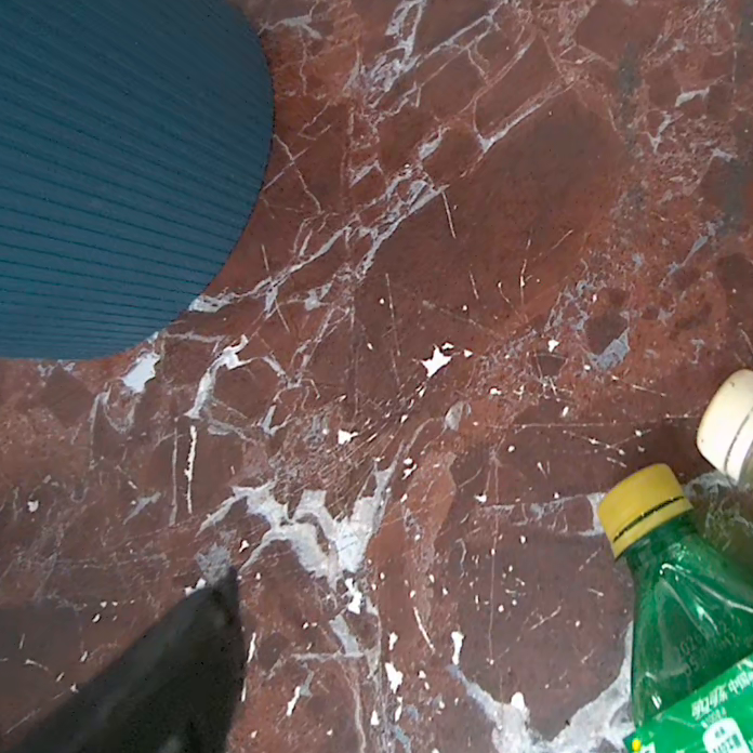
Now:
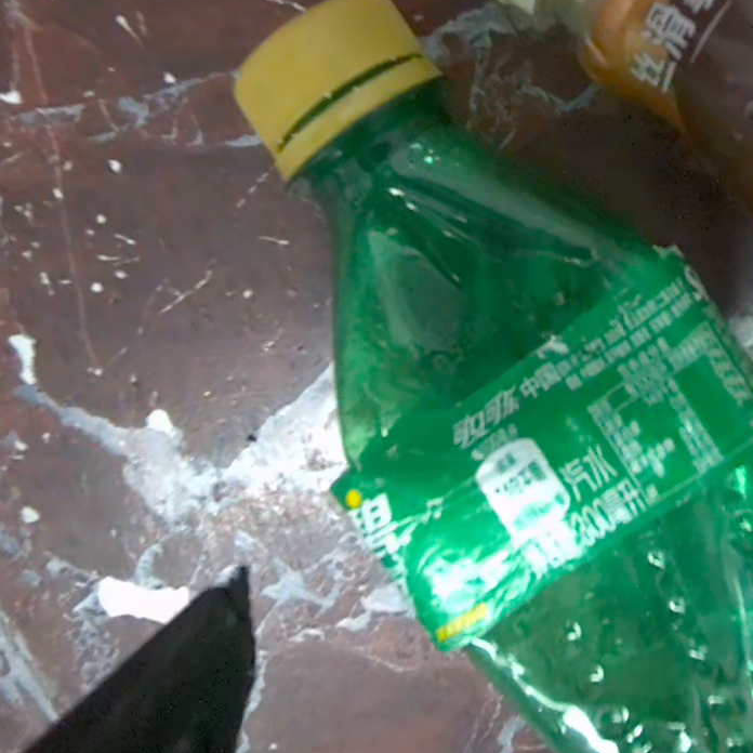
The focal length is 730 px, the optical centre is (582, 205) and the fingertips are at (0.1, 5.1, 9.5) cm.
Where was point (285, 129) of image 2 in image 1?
[619, 529]
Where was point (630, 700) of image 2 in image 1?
out of view
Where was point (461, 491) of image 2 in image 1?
[694, 747]
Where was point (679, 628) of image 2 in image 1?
out of view
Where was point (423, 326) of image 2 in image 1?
[676, 648]
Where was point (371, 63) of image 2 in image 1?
[661, 500]
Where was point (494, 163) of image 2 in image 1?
[719, 558]
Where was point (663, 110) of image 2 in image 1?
out of view
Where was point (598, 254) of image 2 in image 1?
out of view
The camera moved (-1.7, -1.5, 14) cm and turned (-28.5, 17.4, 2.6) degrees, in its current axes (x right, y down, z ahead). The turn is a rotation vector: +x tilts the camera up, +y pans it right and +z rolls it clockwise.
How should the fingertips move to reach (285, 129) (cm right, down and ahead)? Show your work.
Same point in image 1: (619, 529)
Lens distortion: small
Corrected for the turn = (619, 529) rotated by (28.5, -17.4, -2.6) degrees = (401, 151)
Shift in x = 401 − 285 = 116 px
Pixels from centre = 401 − 582 = -181 px
Depth = (focal length × move right − pixels from centre × move ahead) / shift = (730 × (-1.7) − (-181) × 14) / 116 = (-1241 − (-2534)) / 116 = 1293 / 116 = 11.1 cm
Right of the camera = (x − centre x) × depth / focal length = (285 − 582) × 11.1 / 730 = -4.5 cm
Down from the camera = (y − centre y) × depth / focal length = (129 − 205) × 11.1 / 730 = -1.2 cm
Offset = (right, down, depth) − fingertips = (-4.5, -1.2, 11.1) − (0.1, 5.1, 9.5) = (-4.6, -6.3, 1.6) cm
Between the fingers? no
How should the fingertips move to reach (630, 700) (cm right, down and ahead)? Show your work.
Same point in image 1: out of view, so can't triangulate
Depth ≈ 11.7 cm
Right of the camera ≈ 0.8 cm
Down from the camera ≈ 7.4 cm
Offset = (right, down, depth) − fingertips = (0.8, 7.4, 11.7) − (0.1, 5.1, 9.5) = (0.7, 2.3, 2.2) cm
Between the fingers? no
